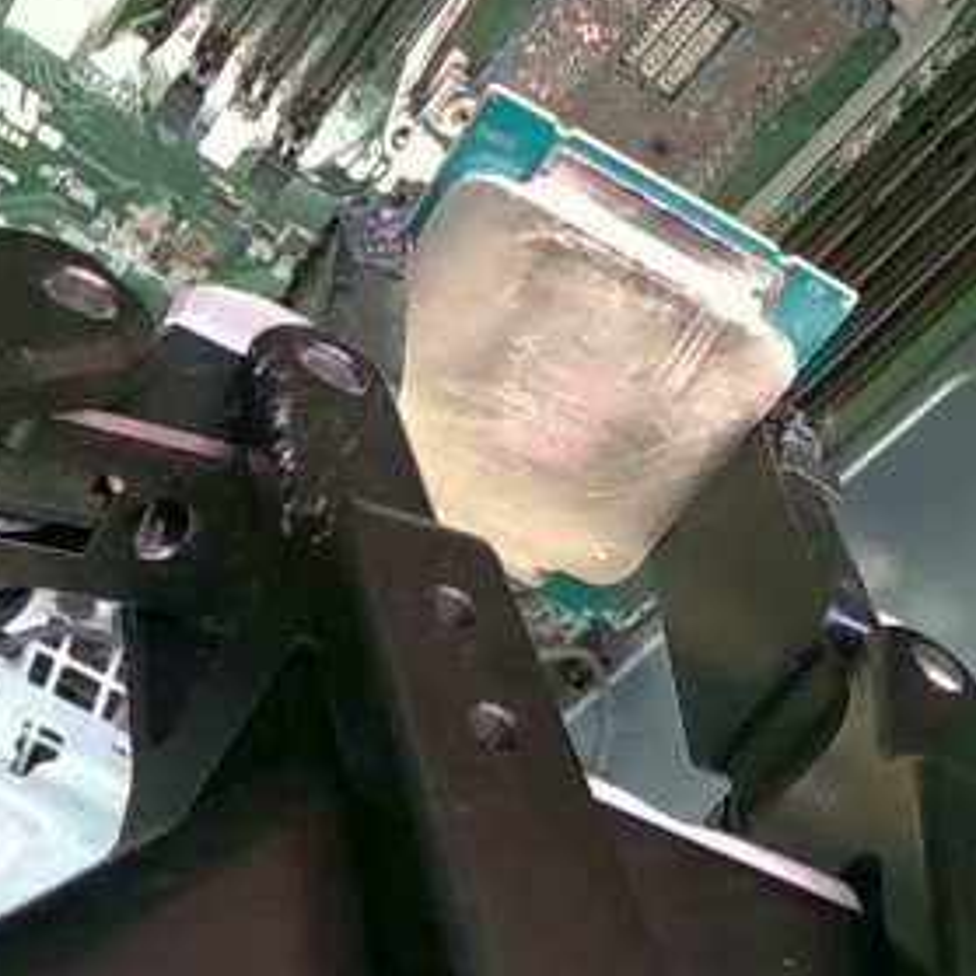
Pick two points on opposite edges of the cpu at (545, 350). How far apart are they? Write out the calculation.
Physical span ≈ 4.0 cm
Endpoints: (405, 268), (722, 454)
Apparent span = √((722 - 405)² + (454 - 268)²) = 368 px
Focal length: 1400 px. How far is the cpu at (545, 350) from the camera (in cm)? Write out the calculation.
Depth = focal length · physical span / apparent span = 1400 · 4.0 / 368 = 15.2 cm
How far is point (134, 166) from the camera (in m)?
0.274
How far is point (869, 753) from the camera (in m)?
0.108
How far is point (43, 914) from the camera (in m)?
0.065
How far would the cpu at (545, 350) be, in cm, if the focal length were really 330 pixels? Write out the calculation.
Depth = focal length · physical span / apparent span = 330 · 4.0 / 368 = 3.6 cm
